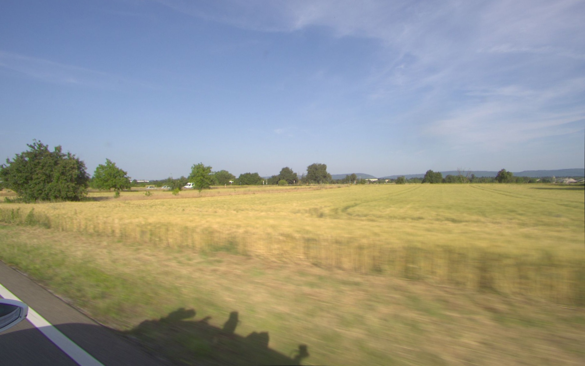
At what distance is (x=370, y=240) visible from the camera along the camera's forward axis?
249 inches

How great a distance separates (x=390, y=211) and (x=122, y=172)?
7122 centimetres

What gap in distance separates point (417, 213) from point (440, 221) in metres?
3.22

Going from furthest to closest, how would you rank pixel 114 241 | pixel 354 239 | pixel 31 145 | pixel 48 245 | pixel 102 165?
pixel 102 165 → pixel 31 145 → pixel 114 241 → pixel 48 245 → pixel 354 239

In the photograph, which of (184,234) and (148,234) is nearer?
(184,234)

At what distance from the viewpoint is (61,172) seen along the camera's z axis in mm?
27029

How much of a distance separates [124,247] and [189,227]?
5.85 ft

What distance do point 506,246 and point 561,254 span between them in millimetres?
1231

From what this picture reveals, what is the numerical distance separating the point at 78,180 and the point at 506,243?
34951 millimetres

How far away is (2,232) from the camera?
1036 centimetres

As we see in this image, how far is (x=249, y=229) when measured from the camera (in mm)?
7646

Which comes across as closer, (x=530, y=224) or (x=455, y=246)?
(x=455, y=246)

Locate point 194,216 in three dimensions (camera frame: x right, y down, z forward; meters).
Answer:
(-3.73, 1.01, 11.33)

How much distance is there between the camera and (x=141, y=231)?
9.43 m

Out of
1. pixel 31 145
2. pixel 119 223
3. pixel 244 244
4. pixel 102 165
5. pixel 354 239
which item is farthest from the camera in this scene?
pixel 102 165

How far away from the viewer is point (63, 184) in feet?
88.2

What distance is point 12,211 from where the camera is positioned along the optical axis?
1536cm

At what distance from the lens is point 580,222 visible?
11.8 m

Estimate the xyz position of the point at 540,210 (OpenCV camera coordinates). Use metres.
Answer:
(13.95, 1.19, 16.85)

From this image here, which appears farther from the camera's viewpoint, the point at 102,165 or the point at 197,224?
the point at 102,165

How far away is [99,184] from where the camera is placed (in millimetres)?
69007

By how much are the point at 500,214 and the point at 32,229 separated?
69.8 ft

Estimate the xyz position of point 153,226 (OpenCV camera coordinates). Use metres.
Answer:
(-4.23, 1.10, 9.06)
